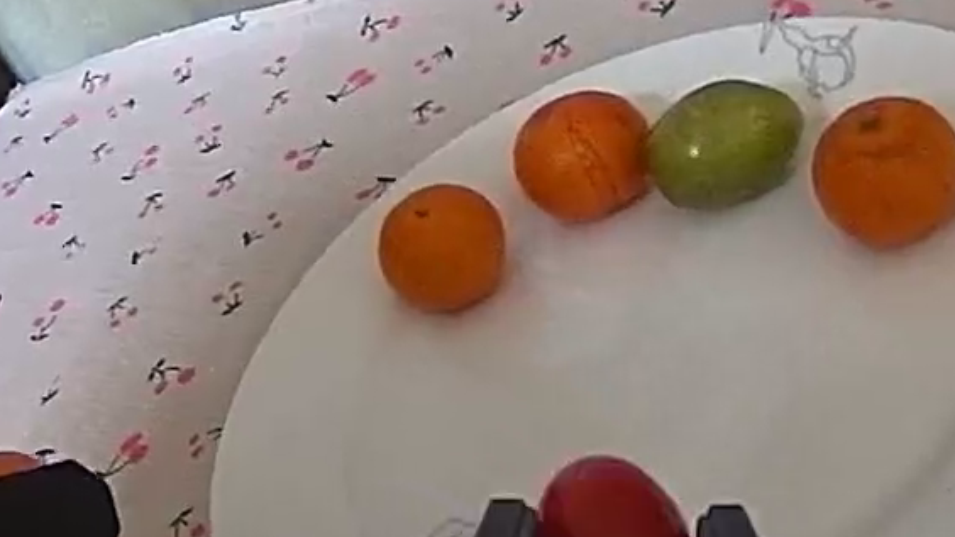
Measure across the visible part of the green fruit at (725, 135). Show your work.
True size ≈ 2.8 cm
Edge pixels: (725, 80), (725, 207)
Apparent size = 207 - 80 = 127 px
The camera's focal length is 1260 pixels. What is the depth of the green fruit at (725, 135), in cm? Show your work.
Distance = focal length · true size / apparent size = 1260 · 2.8 / 127 = 27.8 cm
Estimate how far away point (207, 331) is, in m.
0.343
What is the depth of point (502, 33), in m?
0.403
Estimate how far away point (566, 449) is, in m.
0.253
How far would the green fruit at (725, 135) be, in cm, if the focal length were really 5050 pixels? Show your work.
Distance = focal length · true size / apparent size = 5050 · 2.8 / 127 = 111.3 cm
